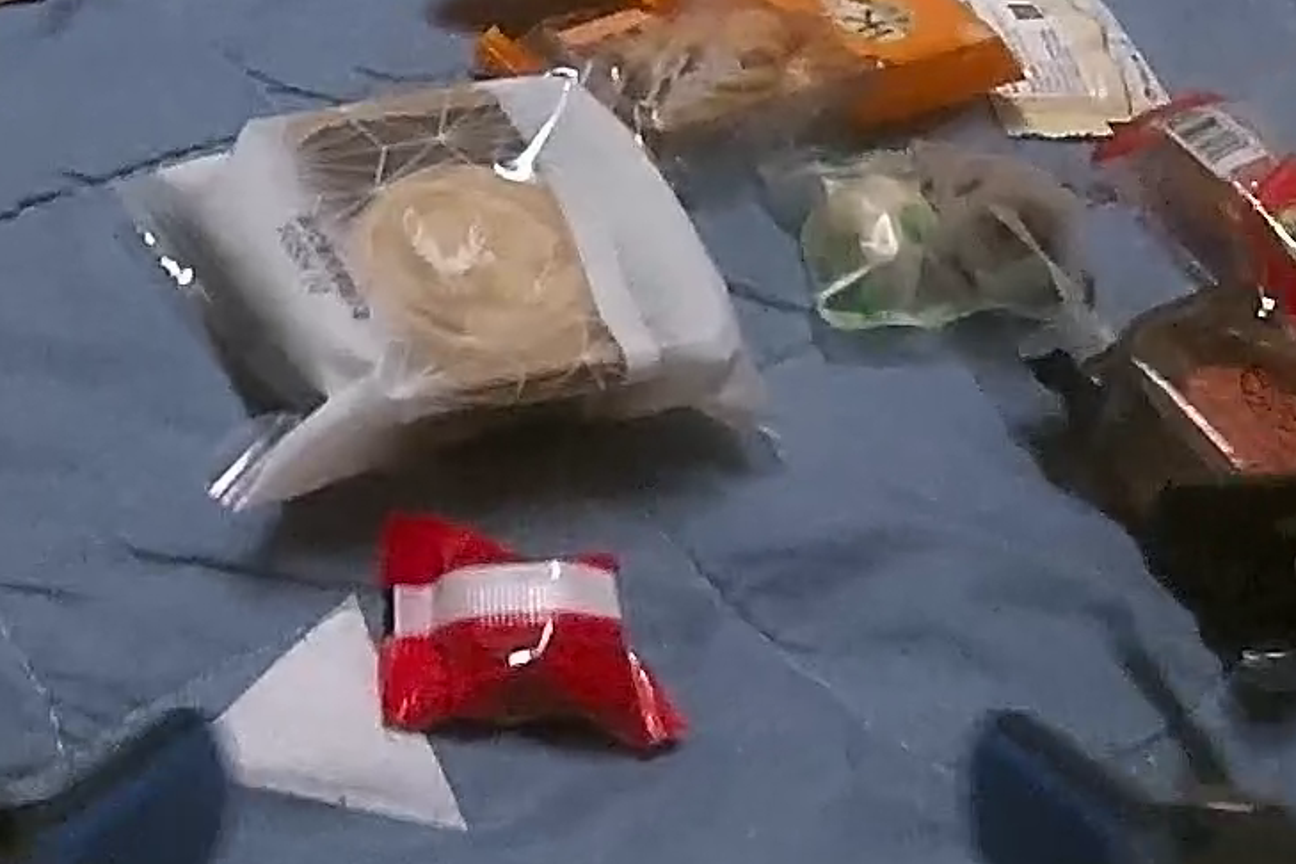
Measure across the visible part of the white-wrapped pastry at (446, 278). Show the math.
Physical size ≈ 8.7 cm
Endpoints: (208, 321), (695, 235)
Apparent size = √((695 − 208)² + (321 − 235)²) = 495 px
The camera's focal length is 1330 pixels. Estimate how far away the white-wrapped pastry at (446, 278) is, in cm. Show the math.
Distance from the camera = focal length × physical size / apparent size = 1330 × 8.7 / 495 = 23.4 cm
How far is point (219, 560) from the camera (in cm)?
20.5
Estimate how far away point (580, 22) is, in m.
0.289
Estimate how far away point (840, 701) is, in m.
0.217
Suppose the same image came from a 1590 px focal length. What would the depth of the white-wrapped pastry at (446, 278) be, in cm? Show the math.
Distance from the camera = focal length × physical size / apparent size = 1590 × 8.7 / 495 = 27.9 cm
